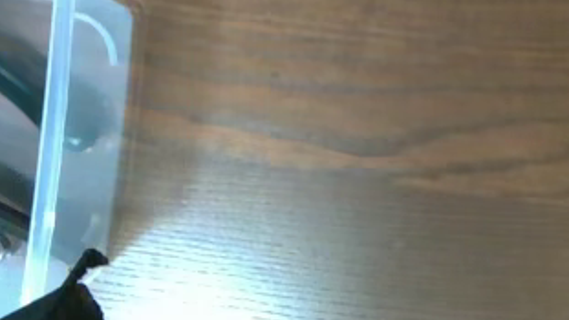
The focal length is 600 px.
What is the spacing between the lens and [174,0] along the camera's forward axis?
36.1 centimetres

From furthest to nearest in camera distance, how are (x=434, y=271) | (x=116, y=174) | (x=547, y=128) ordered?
(x=116, y=174), (x=434, y=271), (x=547, y=128)

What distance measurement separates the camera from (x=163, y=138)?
1.219ft

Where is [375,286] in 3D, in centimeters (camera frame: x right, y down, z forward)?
(5.6, 7.5, 35.8)

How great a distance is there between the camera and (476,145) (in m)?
0.34

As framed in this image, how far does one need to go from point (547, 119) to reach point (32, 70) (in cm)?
30.6

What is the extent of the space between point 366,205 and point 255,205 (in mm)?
67

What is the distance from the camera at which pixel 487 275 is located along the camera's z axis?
0.34 meters

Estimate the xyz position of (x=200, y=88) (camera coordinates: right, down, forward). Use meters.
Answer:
(-0.048, -0.043, 0.364)

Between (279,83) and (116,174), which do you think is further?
(116,174)

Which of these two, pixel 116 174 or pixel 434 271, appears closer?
pixel 434 271

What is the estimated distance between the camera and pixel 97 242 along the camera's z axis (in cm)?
36.7

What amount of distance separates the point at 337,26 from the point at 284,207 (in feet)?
0.37

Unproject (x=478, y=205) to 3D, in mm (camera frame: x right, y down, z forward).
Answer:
(115, 27, 342)

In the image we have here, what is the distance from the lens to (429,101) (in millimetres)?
340

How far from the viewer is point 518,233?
13.35 inches

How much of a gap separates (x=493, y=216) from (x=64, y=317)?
292 millimetres

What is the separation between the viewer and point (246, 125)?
0.36m

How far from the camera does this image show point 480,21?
330 mm

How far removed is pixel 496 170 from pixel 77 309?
28.7cm

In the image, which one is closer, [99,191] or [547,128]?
[547,128]

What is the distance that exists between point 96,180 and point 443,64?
8.21 inches

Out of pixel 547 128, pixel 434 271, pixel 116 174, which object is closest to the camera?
pixel 547 128
